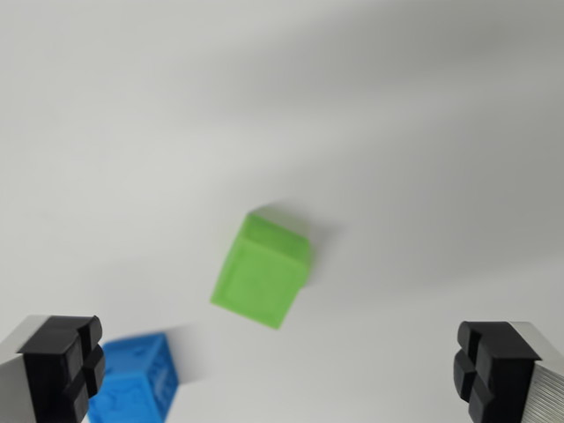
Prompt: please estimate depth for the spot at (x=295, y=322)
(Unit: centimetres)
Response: 37.5 cm.

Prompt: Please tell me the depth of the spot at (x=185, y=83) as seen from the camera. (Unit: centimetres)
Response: 32.3 cm.

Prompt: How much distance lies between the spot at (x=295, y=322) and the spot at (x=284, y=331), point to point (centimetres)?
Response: 1.3 cm.

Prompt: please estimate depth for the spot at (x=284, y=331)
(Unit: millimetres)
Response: 378 mm.

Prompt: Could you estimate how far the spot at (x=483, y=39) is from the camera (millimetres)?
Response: 312 mm.

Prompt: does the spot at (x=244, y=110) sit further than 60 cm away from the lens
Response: No.

